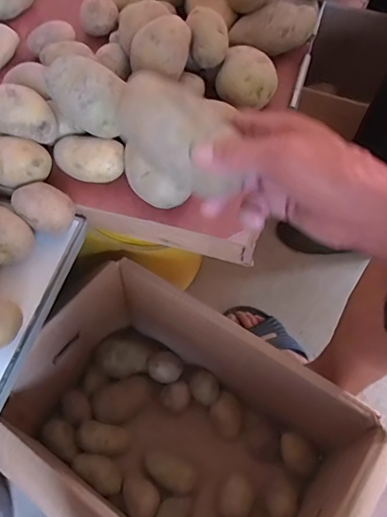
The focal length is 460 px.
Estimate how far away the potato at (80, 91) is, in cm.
49.1
